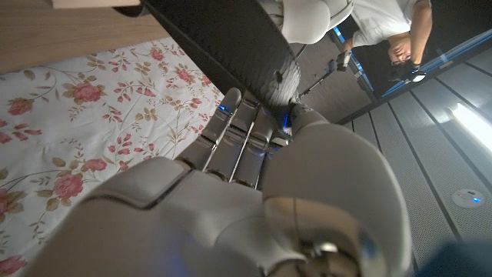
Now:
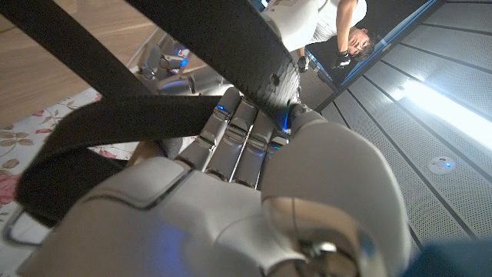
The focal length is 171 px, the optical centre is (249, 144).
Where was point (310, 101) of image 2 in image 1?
[344, 108]
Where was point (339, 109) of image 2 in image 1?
[373, 122]
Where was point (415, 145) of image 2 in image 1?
[445, 172]
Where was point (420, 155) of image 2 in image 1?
[447, 184]
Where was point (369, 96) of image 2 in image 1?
[410, 113]
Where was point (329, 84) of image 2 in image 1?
[368, 93]
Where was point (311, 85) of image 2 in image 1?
[349, 91]
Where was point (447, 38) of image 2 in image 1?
out of view
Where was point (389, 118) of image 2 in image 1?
[424, 140]
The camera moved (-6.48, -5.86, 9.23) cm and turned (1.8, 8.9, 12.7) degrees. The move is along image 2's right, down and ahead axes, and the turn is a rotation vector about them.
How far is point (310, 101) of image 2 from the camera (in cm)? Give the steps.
Same point in image 1: (344, 108)
Lens distortion: small
With the camera's turn undone = (344, 108) rotated by (-1.8, -8.9, -12.7) degrees = (303, 100)
Parallax in x = 303 - 310 = -7 px, too small to triangulate
Depth ≈ 223.9 cm
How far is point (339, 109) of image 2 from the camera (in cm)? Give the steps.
Same point in image 1: (373, 122)
Lens distortion: small
With the camera's turn undone = (373, 122) rotated by (-1.8, -8.9, -12.7) degrees = (330, 108)
Parallax in x = 330 - 339 = -9 px, too small to triangulate
Depth ≈ 198.3 cm
